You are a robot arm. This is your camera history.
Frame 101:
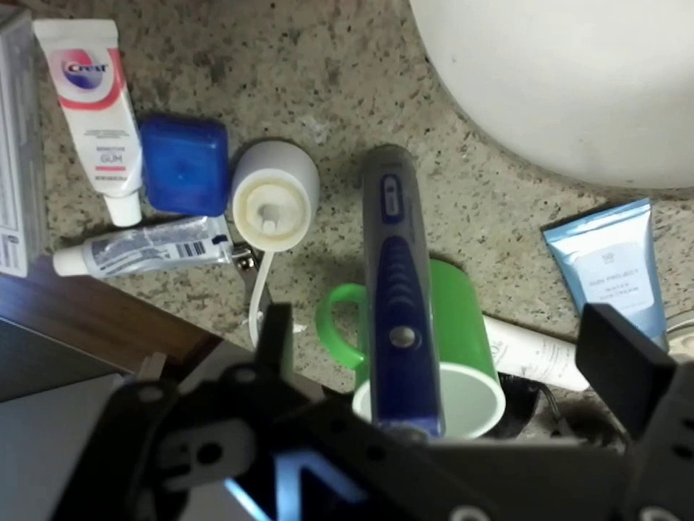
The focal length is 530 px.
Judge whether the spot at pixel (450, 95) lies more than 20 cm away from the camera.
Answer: Yep
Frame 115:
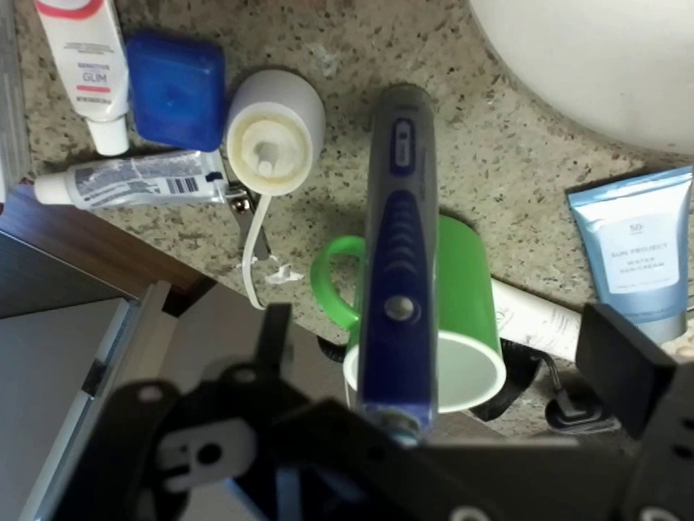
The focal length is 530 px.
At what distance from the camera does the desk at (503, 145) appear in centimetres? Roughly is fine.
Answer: Roughly 26 cm from the viewpoint.
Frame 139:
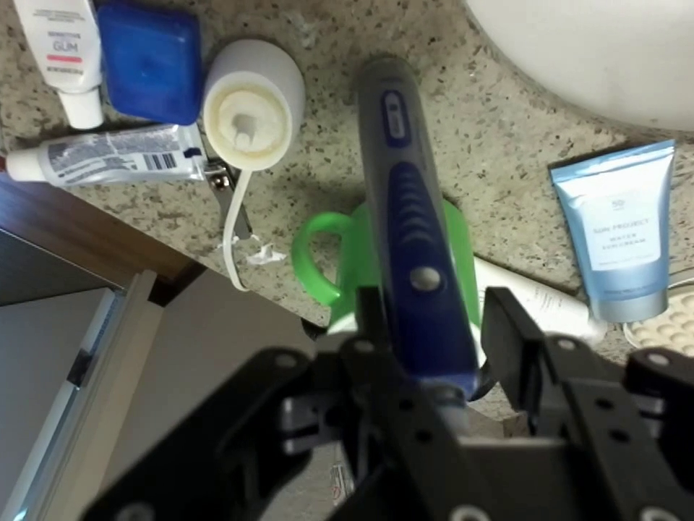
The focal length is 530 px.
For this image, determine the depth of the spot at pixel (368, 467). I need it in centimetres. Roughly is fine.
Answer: It's 10 cm away.
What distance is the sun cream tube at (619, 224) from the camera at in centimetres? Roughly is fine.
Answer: I'd say 29 cm.
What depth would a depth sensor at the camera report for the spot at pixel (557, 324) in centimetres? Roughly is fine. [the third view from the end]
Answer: Looks like 36 cm.
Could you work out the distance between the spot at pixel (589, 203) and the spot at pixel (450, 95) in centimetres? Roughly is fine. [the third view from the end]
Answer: Estimated: 10 cm.
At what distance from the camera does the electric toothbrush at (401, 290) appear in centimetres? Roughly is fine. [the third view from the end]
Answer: I'd say 20 cm.
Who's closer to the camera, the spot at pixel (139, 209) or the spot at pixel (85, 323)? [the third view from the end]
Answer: Looks like the spot at pixel (139, 209).
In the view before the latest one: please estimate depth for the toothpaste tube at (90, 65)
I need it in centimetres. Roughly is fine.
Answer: Roughly 23 cm.
